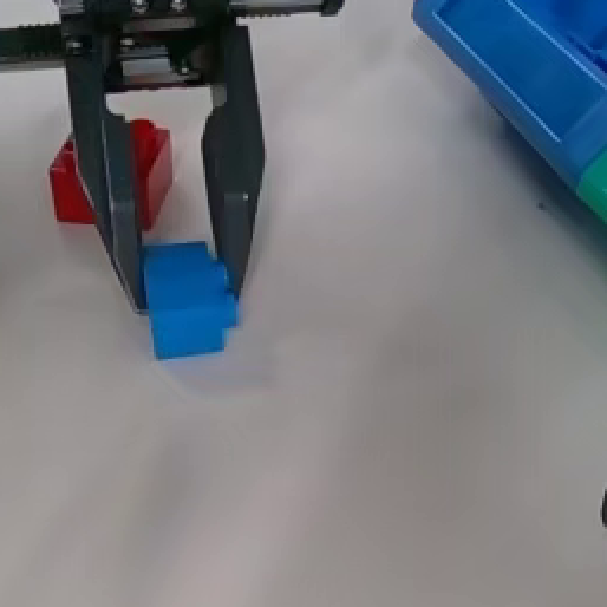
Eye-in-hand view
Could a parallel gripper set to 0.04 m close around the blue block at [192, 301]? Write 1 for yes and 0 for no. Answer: 1
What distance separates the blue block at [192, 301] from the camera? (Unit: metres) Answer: 0.245 m.
